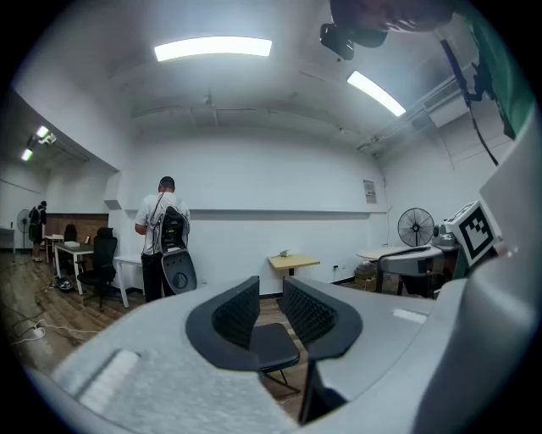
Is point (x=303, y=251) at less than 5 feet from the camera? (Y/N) N
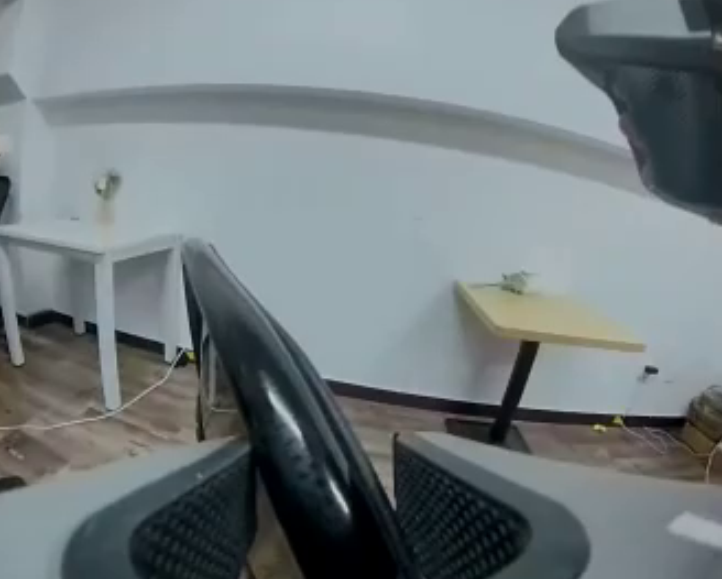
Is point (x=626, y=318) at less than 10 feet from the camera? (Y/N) Y
